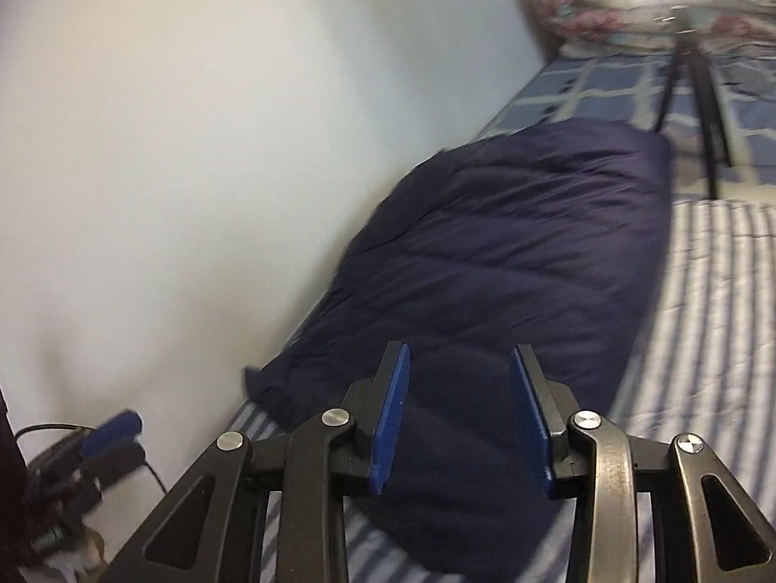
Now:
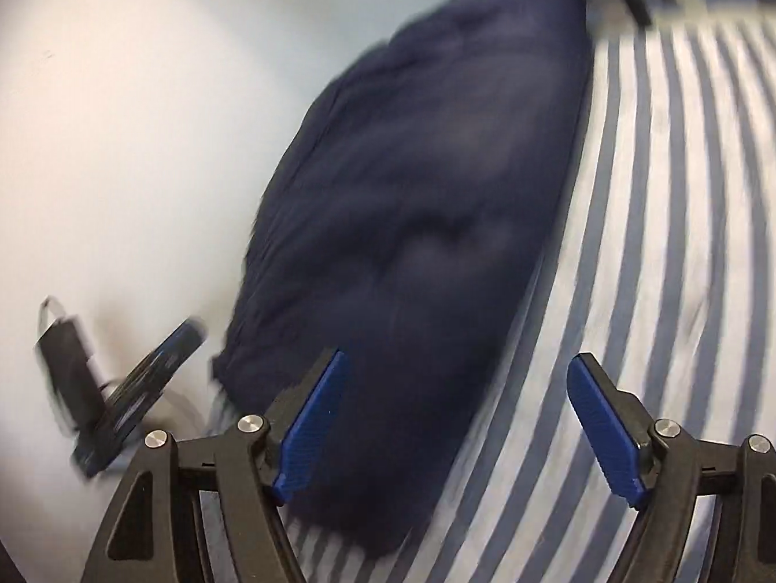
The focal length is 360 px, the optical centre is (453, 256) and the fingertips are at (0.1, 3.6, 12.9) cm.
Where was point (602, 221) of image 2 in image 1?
[671, 343]
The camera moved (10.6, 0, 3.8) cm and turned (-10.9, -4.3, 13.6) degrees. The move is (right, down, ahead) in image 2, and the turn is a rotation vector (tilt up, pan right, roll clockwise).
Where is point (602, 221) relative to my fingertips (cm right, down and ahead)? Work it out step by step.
Same point in image 1: (671, 343)
Lens distortion: too large to triangulate
Depth ~ 18.2 cm
Right of the camera ~ 8.0 cm
Down from the camera ~ -1.9 cm
Offset = (right, down, depth) - fingertips = (8.0, -1.9, 18.2) - (0.1, 3.6, 12.9) = (7.9, -5.5, 5.3) cm
Would the fingertips close on that exact spot? no
